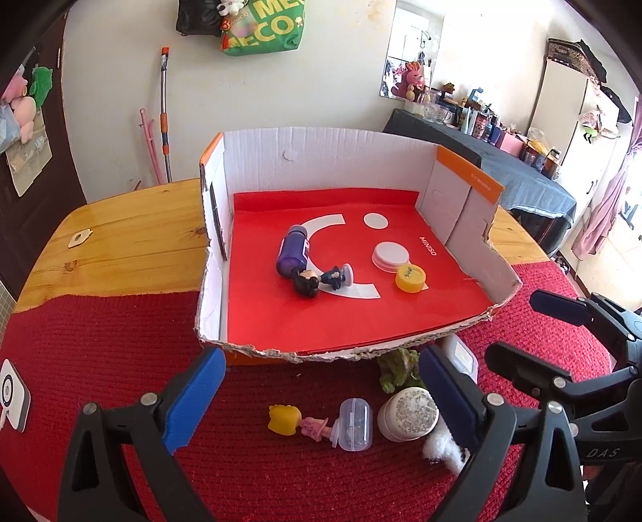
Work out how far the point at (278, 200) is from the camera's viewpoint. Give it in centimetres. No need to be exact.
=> ~29 cm.
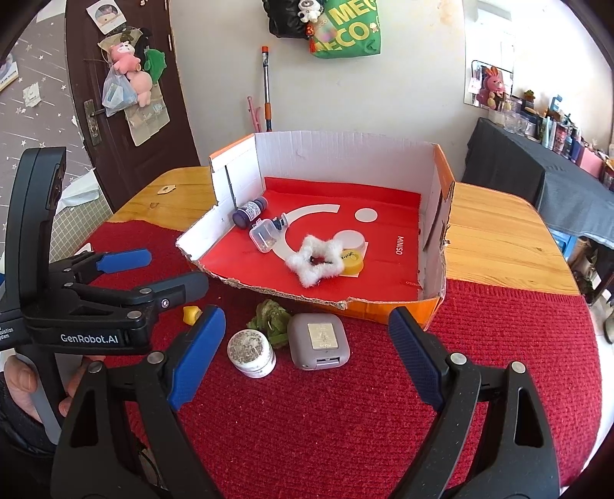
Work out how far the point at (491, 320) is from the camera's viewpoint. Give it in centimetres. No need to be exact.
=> ~18 cm.
